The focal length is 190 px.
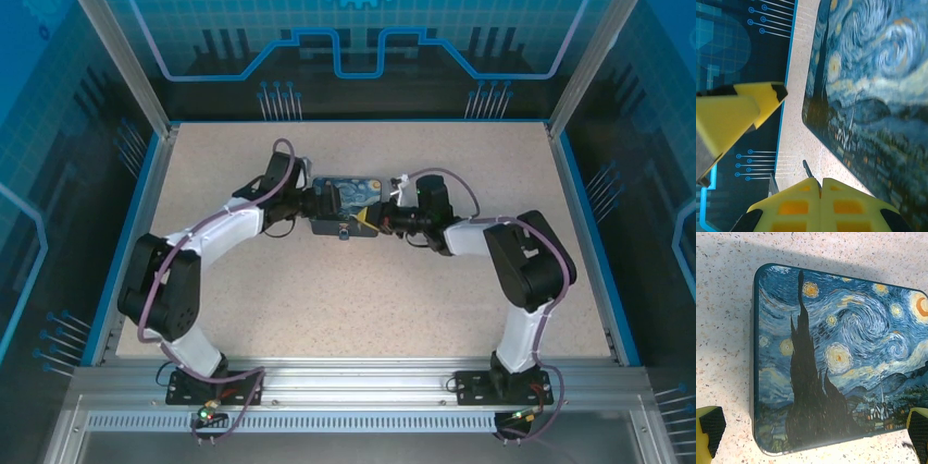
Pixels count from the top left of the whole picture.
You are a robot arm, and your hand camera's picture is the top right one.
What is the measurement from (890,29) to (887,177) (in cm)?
7.0

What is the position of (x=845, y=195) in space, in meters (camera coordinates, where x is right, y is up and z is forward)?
(0.013, -0.031, 0.072)

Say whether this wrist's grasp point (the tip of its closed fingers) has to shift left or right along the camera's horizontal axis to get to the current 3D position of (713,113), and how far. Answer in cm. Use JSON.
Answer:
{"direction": "left", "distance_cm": 6.1}

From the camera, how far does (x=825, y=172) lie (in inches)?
12.20

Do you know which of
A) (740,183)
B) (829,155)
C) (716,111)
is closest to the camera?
(716,111)

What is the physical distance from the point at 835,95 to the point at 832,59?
3.1 centimetres

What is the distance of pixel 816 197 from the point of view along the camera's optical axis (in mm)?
70

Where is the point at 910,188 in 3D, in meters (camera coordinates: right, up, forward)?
(0.039, -0.029, 0.073)

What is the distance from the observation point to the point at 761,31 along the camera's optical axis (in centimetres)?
64.3

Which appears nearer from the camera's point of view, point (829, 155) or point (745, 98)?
point (745, 98)

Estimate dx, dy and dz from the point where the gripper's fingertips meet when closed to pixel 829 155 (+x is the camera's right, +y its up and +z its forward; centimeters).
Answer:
(2.4, -2.7, 20.8)

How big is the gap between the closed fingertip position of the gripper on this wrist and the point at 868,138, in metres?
0.035

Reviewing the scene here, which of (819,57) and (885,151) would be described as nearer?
(885,151)

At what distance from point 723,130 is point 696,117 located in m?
0.016

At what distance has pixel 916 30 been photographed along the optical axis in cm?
7.5

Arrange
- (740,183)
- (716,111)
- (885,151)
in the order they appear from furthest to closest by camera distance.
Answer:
1. (740,183)
2. (716,111)
3. (885,151)

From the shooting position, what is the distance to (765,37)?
650 millimetres

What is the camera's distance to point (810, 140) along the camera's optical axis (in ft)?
1.250

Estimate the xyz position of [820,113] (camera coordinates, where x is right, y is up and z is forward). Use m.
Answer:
(0.007, 0.002, 0.163)

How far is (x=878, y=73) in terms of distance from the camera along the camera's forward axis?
0.095 meters

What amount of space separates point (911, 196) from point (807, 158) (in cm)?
32.6

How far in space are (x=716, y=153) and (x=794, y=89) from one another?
43.4 centimetres

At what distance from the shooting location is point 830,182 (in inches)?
3.28

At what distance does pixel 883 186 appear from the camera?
0.283 ft

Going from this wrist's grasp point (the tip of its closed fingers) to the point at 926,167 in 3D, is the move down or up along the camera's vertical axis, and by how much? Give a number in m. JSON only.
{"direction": "up", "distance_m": 0.017}
